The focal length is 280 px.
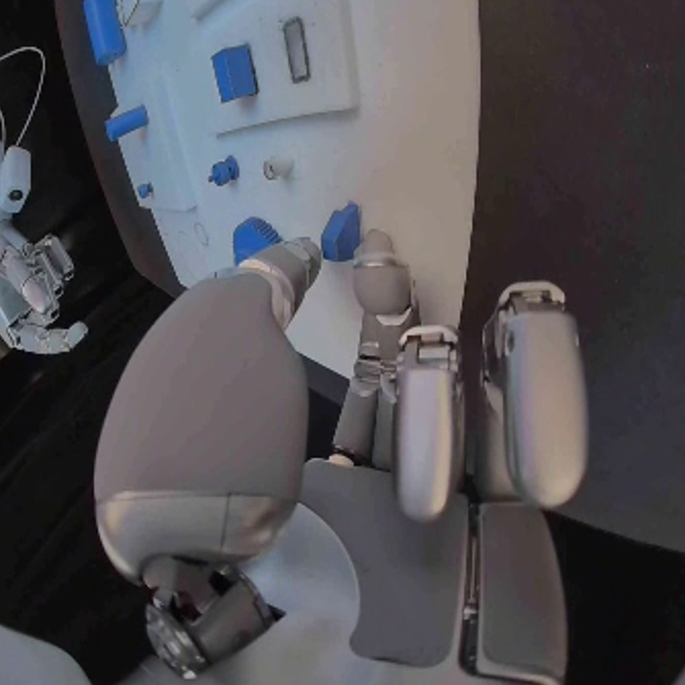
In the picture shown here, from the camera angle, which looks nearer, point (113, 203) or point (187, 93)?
point (187, 93)

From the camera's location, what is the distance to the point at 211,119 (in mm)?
150

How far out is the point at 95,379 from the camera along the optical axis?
2.587 ft

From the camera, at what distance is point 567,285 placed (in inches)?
4.09

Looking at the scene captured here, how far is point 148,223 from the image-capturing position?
14.06 inches

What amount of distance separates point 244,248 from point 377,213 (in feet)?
0.356

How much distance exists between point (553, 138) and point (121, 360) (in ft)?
3.929

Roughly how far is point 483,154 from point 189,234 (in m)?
0.297

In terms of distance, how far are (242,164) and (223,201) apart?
46mm

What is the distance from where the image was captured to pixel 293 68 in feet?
0.341

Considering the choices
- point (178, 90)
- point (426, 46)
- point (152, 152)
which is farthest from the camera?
point (152, 152)

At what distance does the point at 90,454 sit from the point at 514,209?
3.333ft

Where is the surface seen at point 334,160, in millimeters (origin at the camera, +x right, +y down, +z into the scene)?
(-3, -75, 132)

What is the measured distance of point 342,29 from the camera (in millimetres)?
84

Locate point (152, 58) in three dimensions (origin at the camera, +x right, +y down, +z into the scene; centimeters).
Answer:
(-15.9, -18.9, 14.8)

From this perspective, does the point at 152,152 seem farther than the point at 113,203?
No

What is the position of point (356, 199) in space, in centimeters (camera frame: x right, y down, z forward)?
(0.8, -6.0, 13.9)

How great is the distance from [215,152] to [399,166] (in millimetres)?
145

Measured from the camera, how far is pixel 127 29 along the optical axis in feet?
0.455

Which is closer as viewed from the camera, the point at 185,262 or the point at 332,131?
the point at 332,131

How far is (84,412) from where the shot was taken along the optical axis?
69.7 cm

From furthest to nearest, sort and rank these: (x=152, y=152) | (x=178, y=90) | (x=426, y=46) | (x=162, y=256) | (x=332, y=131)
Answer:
(x=162, y=256) → (x=152, y=152) → (x=178, y=90) → (x=332, y=131) → (x=426, y=46)

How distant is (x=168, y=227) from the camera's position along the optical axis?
1.001ft
